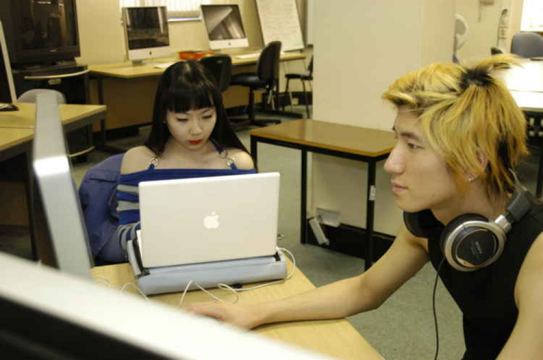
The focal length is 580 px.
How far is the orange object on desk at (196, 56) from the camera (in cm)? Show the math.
Edges: (178, 53), (213, 53)
Actual size: about 33.9 cm
Size in the image = 213 - 178 = 35 px
Depth = focal length * actual size / size in the image = 580 * 33.9 / 35 = 561.8 cm
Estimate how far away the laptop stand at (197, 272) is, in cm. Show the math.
Edges: (130, 263), (286, 277)
Actual size: about 35.3 cm
Size in the image = sqrt((286 - 130)^2 + (277 - 263)^2) = 157 px
Depth = focal length * actual size / size in the image = 580 * 35.3 / 157 = 130.4 cm
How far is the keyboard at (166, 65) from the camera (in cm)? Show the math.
Edges: (154, 66), (175, 62)
Actual size: about 19.2 cm
Size in the image = sqrt((175 - 154)^2 + (66 - 62)^2) = 21 px
Depth = focal length * actual size / size in the image = 580 * 19.2 / 21 = 530.3 cm
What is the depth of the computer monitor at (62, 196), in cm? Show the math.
Edges: (39, 93), (76, 276)
Actual size: about 13.9 cm
Size in the image = sqrt((76 - 39)^2 + (276 - 93)^2) = 187 px
Depth = focal length * actual size / size in the image = 580 * 13.9 / 187 = 43.1 cm
